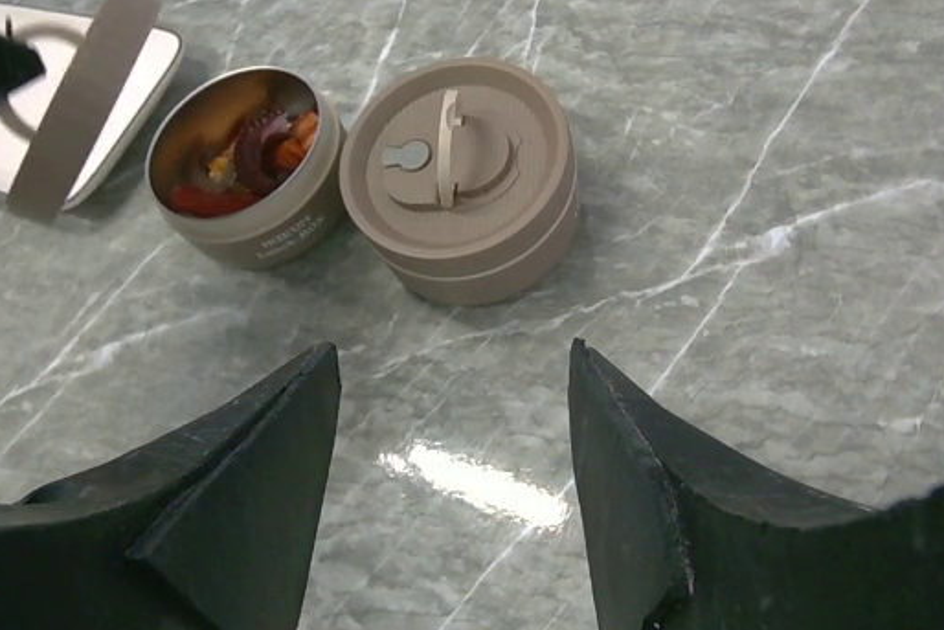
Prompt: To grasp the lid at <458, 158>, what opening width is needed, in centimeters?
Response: The lid at <458, 158>: about 11.2 centimeters.

